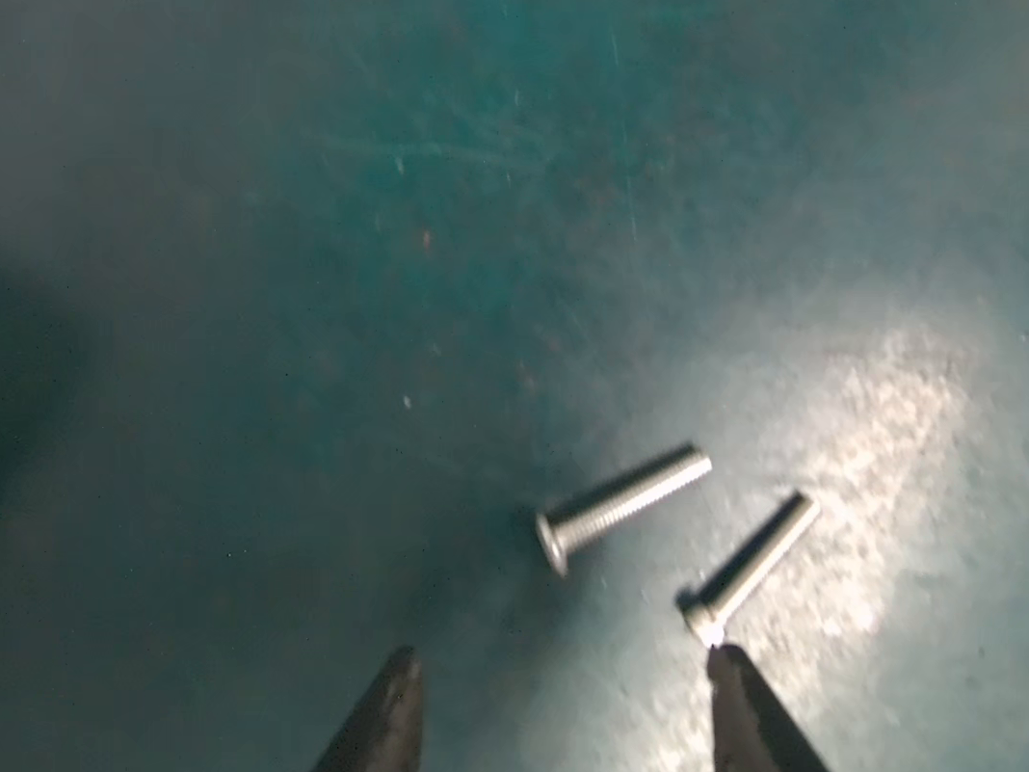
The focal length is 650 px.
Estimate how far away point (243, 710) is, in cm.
13.1
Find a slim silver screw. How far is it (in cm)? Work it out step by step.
Position in the image: (675, 469)
Edges: (544, 549), (689, 445)
Span in pixels = sqrt((689 - 544)^2 + (549 - 445)^2) = 178 px
Real span ≈ 3.6 cm
Distance from the camera = focal length * real span / span in pixels = 650 * 3.6 / 178 = 13.1 cm
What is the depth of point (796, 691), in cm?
13.3
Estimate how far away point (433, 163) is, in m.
0.134
